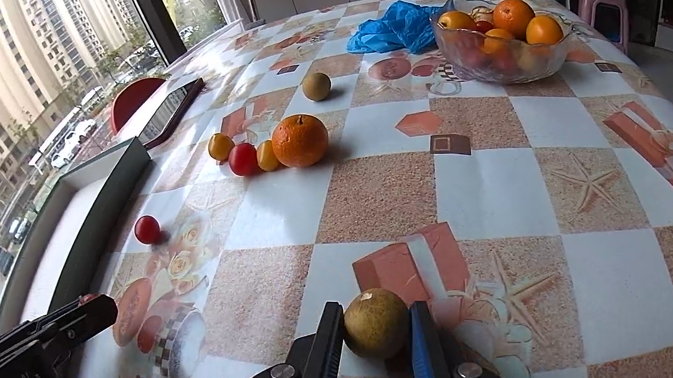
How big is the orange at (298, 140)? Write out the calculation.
Physical size: about 3.6 cm
Edge pixels: (271, 140), (328, 140)
Apparent size = 328 - 271 = 57 px
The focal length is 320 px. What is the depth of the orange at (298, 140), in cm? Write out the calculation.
Distance = focal length * physical size / apparent size = 320 * 3.6 / 57 = 20.2 cm
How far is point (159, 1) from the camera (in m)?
0.85
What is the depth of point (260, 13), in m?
1.29
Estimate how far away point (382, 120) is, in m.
0.22
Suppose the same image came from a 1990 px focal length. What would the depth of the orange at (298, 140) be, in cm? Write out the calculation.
Distance = focal length * physical size / apparent size = 1990 * 3.6 / 57 = 125.7 cm
